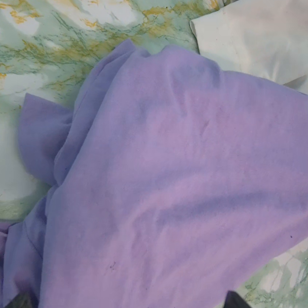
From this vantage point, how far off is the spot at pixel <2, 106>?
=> Approx. 17.8cm.
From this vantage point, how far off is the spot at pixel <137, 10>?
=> Approx. 27.8cm.
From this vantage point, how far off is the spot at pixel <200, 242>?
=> Approx. 19.9cm.
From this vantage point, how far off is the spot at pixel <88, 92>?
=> Approx. 17.8cm.
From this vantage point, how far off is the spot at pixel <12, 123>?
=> Approx. 18.0cm.
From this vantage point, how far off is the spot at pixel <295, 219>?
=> Approx. 24.1cm.
